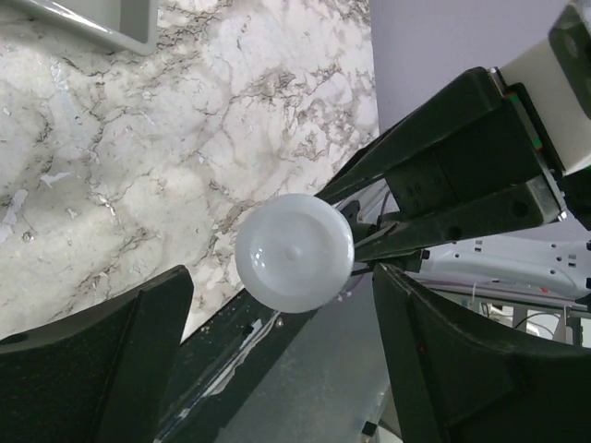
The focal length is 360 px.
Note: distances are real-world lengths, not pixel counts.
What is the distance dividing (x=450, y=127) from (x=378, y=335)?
0.732 meters

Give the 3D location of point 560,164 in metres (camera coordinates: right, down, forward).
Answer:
(0.120, -0.028, 0.164)

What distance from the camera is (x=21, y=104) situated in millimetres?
215

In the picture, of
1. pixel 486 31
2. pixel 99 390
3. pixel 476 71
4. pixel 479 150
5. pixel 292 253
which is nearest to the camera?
pixel 99 390

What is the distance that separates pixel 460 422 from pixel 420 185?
0.545ft

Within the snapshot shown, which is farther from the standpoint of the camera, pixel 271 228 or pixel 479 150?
pixel 479 150

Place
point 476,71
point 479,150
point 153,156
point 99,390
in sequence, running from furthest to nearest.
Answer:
point 153,156 → point 479,150 → point 476,71 → point 99,390

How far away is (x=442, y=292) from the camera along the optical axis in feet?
2.811

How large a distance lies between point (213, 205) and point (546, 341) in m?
0.320

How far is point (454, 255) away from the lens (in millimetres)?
474

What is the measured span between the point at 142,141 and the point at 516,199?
0.855 feet

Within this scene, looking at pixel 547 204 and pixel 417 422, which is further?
pixel 547 204

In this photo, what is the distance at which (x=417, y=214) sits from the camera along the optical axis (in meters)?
0.230

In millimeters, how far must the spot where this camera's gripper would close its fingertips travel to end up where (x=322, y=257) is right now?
23

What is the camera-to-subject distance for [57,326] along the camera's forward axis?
0.083 meters

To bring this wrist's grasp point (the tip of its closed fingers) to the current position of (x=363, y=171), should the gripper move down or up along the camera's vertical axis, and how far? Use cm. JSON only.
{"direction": "up", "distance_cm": 4.8}

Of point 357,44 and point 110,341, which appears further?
point 357,44

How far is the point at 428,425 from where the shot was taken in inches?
3.48

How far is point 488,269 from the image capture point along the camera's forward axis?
1.519 feet

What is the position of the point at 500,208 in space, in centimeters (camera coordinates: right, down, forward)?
(9.5, -0.9, 16.8)

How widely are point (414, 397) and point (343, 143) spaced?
0.539 meters

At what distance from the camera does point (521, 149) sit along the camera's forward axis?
16.4cm

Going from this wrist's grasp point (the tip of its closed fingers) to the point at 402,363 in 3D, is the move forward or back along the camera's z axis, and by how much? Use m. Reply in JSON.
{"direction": "back", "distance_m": 0.041}

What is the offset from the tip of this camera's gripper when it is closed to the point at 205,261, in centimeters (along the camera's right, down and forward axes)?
(-8.4, 1.6, 20.5)

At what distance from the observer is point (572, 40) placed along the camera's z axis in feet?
0.456

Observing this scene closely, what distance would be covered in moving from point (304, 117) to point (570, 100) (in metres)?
0.368

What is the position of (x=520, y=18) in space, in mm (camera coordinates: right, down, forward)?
(359, -337, 581)
